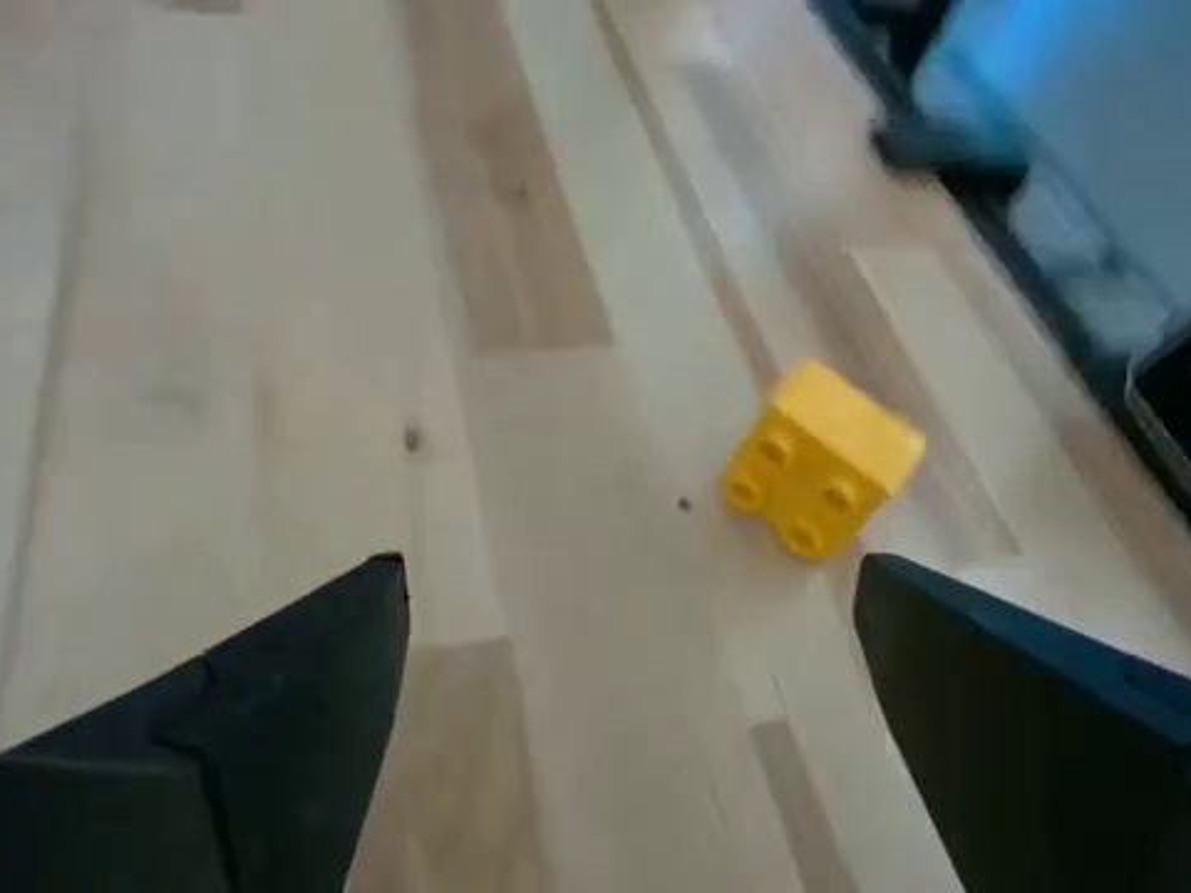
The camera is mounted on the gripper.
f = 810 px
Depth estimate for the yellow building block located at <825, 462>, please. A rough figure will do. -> I'd say 17 centimetres.
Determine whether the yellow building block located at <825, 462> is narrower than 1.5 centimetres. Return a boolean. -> false
